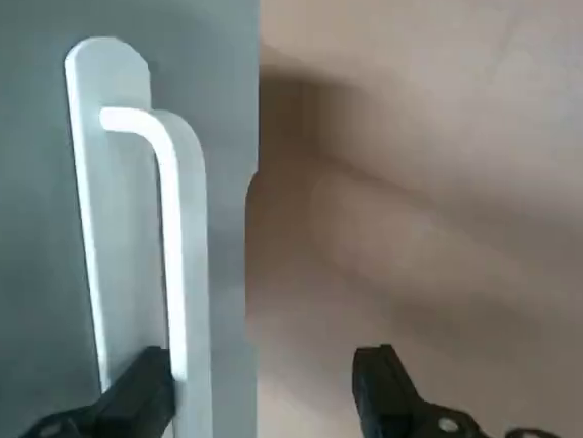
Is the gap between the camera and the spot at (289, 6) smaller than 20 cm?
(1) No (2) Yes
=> 1
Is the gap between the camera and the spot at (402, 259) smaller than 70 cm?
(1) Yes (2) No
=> 1
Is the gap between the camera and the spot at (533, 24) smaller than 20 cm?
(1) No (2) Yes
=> 1
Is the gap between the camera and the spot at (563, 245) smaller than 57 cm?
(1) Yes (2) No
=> 1
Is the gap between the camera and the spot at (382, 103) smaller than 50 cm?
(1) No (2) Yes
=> 2
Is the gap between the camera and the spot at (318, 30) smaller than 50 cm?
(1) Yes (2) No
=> 1
